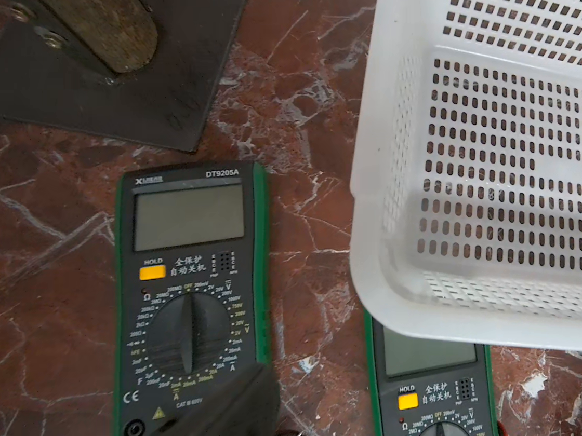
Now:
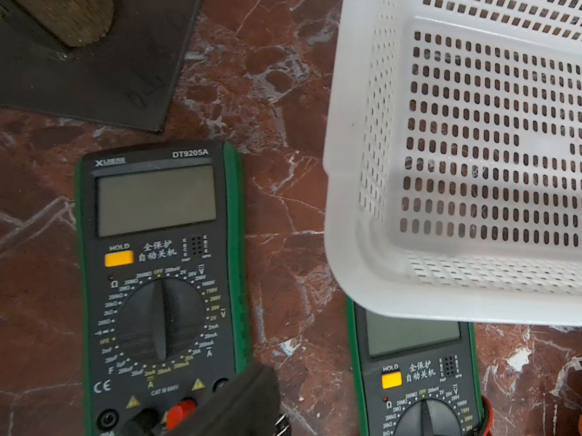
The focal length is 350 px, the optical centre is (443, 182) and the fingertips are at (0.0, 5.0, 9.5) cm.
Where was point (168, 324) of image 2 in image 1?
[195, 337]
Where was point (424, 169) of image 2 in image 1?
[442, 192]
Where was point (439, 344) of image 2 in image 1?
[456, 367]
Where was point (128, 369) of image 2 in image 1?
[155, 381]
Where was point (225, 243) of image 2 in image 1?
[251, 260]
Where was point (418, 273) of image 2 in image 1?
[437, 294]
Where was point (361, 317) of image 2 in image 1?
[379, 337]
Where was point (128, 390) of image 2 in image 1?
[155, 401]
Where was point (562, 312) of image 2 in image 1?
[579, 338]
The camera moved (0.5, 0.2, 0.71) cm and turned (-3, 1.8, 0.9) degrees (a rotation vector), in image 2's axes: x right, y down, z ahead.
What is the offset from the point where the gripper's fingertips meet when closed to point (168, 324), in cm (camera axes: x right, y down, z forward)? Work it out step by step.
In image 1: (195, 337)
Lens distortion: small
With the camera's turn undone = (195, 337) rotated by (3, -1.8, -0.9) degrees = (186, 323)
Disparity in x = 186 − 168 = 18 px
Pixels from centre = 186 − 443 = -257 px
Depth = (focal length × move right − pixels from centre × move ahead) ÷ disparity = (350 × 0.5 − (-257) × 0.71) ÷ 18 = (175 − (-182.47)) ÷ 18 = 357.47 ÷ 18 = 19.9 cm
Right of the camera ≈ -15.7 cm
Down from the camera ≈ 7.5 cm
Offset = (right, down, depth) − fingertips = (-15.7, 7.5, 19.9) − (0.0, 5.0, 9.5) = (-15.7, 2.5, 10.4) cm
If I closed now, would that point be between the fingertips? no
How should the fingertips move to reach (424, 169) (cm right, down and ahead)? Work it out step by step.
In image 1: (442, 192)
Lens distortion: small
With the camera's turn undone = (442, 192) rotated by (3, -1.8, -0.9) degrees = (431, 174)
Disparity in x = 431 − 424 = 7 px, too small to triangulate
Estimated depth ≈ 28.4 cm
Right of the camera = (x − centre x) × depth ÷ focal length = (424 − 443) × 28.4 ÷ 350 = -1.5 cm
Down from the camera = (y − centre y) × depth ÷ focal length = (169 − 182) × 28.4 ÷ 350 = -1.1 cm
Offset = (right, down, depth) − fingertips = (-1.5, -1.1, 28.4) − (0.0, 5.0, 9.5) = (-1.5, -6.1, 18.9) cm
If I closed now, would that point be between the fingertips? no
